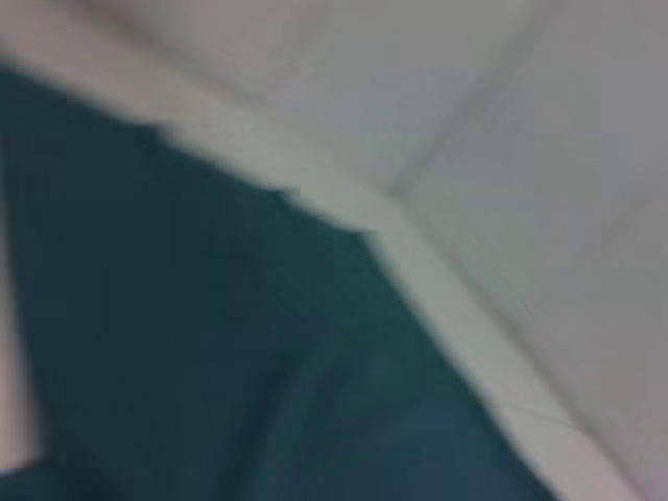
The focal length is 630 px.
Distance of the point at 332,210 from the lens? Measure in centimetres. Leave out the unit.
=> 73.8
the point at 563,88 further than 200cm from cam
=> No.
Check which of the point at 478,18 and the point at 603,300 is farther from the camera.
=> point at 478,18
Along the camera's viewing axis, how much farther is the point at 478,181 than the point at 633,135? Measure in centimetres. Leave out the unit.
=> 14.0
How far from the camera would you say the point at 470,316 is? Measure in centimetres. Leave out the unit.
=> 76.0
